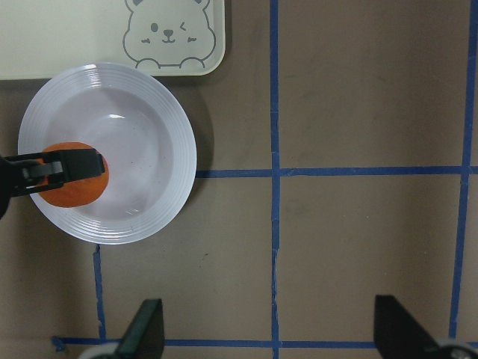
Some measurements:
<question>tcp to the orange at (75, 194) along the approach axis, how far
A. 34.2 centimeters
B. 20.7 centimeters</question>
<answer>B. 20.7 centimeters</answer>
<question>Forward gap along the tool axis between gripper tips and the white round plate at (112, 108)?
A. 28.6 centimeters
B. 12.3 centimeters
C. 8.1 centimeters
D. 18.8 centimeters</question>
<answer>A. 28.6 centimeters</answer>
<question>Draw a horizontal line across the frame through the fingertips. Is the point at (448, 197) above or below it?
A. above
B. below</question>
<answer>A. above</answer>
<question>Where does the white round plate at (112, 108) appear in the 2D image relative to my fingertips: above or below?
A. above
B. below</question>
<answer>A. above</answer>
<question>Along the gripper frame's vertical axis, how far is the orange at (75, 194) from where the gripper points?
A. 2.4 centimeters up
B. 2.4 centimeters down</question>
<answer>A. 2.4 centimeters up</answer>
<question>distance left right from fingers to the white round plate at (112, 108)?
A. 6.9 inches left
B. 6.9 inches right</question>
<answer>A. 6.9 inches left</answer>
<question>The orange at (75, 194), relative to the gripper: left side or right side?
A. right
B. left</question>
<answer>B. left</answer>
